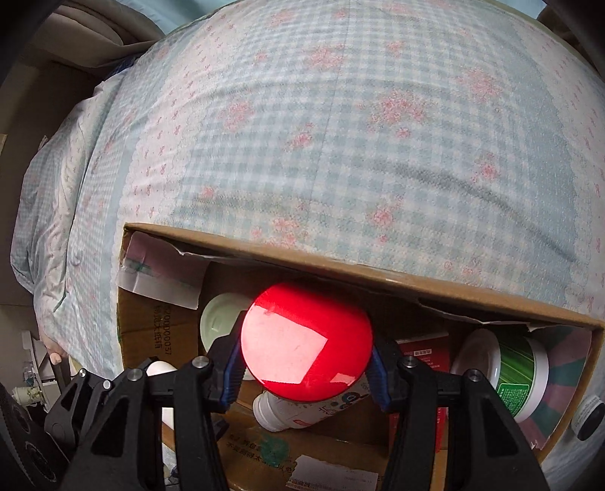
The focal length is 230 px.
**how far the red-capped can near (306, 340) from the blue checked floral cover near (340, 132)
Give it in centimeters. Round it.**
17 centimeters

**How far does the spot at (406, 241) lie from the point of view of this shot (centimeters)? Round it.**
16 centimeters

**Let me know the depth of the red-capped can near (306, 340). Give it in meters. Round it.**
0.09 meters

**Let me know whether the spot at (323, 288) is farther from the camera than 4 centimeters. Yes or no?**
Yes

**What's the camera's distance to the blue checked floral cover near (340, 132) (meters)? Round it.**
0.18 meters

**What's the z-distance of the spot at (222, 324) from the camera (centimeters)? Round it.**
16 centimeters

